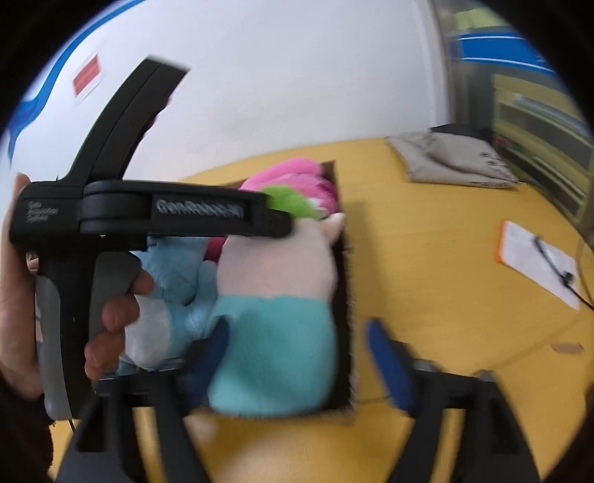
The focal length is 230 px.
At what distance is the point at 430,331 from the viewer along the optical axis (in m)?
0.197

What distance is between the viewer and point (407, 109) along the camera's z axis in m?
0.618

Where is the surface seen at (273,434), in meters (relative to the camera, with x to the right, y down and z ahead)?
(-0.022, 0.157, 0.156)

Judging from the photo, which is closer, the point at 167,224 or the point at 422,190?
the point at 167,224

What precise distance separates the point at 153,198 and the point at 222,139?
81.3 centimetres

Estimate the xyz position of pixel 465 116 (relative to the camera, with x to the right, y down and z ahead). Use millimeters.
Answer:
(618, -521, 550)

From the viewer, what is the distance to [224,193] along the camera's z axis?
91 mm

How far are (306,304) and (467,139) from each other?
25.74 inches

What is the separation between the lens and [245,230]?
10.5 cm

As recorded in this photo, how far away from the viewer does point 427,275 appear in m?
0.248

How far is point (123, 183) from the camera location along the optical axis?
6.1 centimetres

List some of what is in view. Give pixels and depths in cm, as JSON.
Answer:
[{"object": "yellow table", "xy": [427, 261], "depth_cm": 26.4}]

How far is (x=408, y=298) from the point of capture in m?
0.232

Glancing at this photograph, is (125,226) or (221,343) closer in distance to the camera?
(125,226)

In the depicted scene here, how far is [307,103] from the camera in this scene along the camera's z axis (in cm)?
64.1

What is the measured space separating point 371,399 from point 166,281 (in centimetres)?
21.5

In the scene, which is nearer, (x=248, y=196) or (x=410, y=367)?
(x=410, y=367)

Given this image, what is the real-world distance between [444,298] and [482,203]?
263 millimetres
